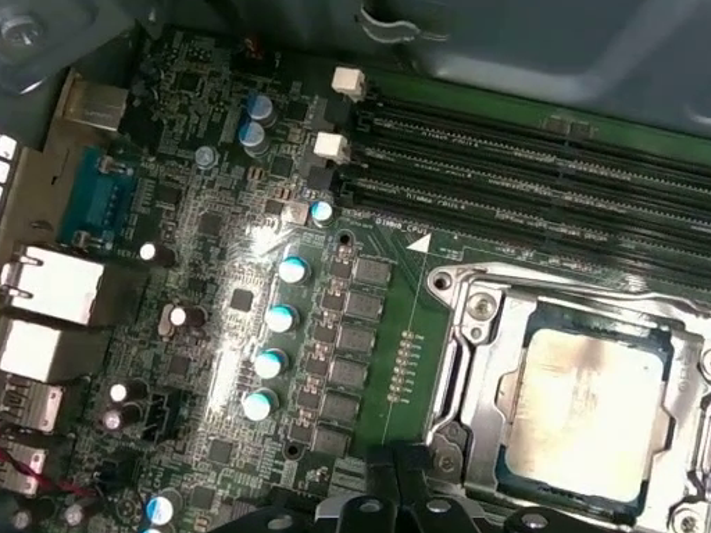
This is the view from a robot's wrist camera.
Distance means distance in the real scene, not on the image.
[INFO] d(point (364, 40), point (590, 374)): 5 inches.
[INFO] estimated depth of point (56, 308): 6 inches.
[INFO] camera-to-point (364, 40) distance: 7 inches.
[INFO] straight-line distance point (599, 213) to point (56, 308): 6 inches.
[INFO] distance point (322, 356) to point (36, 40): 4 inches.
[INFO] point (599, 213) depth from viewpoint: 7 inches.
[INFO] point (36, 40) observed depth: 5 inches.
